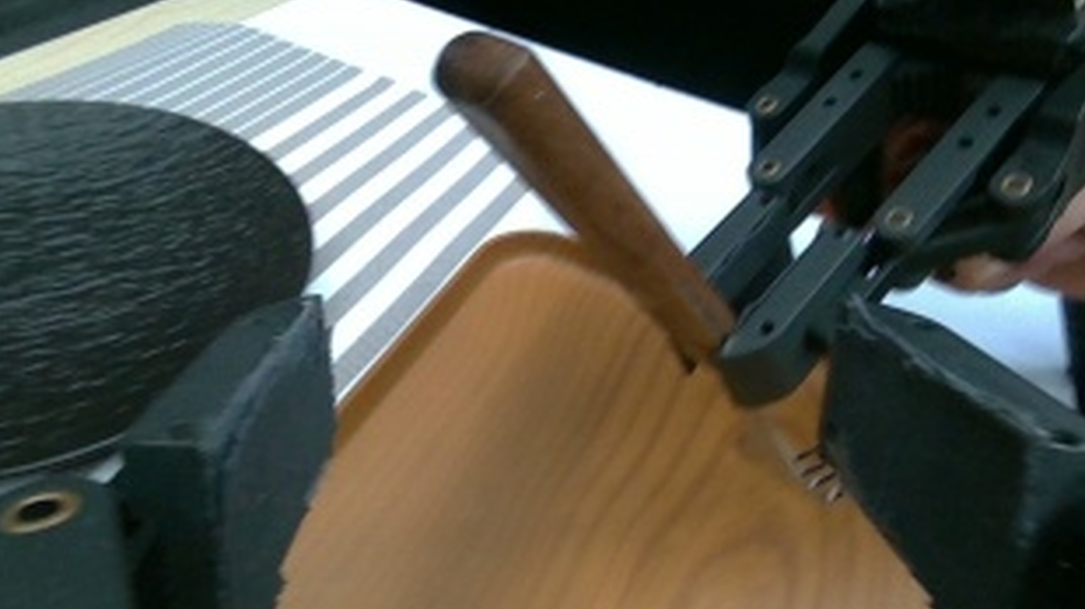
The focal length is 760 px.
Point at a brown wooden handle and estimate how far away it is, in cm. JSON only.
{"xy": [498, 85], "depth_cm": 9.7}
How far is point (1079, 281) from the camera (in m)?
0.23
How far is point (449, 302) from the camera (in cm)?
30.7
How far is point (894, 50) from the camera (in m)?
0.19
